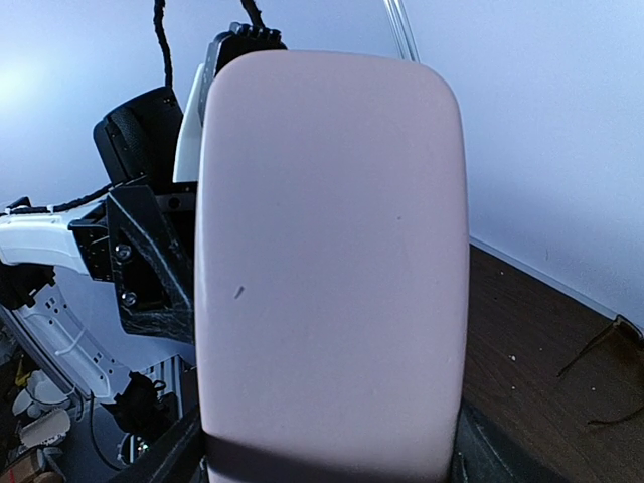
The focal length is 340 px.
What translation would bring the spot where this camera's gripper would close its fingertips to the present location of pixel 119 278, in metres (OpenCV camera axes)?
(-0.090, -0.038, 0.034)

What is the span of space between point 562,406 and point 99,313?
852 millimetres

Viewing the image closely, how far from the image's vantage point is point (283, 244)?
0.242ft

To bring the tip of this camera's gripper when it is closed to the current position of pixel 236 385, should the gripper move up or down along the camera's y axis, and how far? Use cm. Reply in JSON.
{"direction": "up", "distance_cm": 2.1}

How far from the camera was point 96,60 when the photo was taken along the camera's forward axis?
0.439m

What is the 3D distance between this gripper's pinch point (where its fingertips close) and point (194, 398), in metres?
0.600

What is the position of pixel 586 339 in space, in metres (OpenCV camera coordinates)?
(0.409, 0.158, 0.415)

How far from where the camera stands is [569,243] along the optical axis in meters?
0.502

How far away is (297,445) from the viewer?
7.0cm

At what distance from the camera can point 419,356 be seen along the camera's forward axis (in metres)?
0.075

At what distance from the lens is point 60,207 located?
264mm

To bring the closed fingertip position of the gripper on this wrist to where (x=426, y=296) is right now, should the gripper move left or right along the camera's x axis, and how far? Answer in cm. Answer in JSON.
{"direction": "right", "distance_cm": 2.1}

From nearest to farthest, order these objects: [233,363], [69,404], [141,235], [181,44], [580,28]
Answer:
[233,363]
[141,235]
[580,28]
[181,44]
[69,404]

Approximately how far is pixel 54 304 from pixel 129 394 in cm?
17.8

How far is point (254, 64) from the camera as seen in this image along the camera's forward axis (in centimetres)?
7.7

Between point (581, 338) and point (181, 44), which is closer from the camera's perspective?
point (581, 338)

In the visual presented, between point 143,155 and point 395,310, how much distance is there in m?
0.197

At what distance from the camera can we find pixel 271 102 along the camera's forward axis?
0.249ft

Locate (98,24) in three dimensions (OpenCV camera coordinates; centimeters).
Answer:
(-39.4, -36.9, 41.4)

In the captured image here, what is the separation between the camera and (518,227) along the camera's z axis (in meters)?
0.613

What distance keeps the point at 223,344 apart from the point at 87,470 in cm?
70.7

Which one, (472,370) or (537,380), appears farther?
(472,370)

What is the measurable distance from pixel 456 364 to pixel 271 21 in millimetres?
646

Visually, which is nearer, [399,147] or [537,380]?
[399,147]

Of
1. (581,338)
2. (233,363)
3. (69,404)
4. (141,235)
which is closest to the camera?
(233,363)

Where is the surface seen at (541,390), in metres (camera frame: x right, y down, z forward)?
(0.302, 0.213, 0.382)

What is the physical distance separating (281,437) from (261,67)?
89 mm
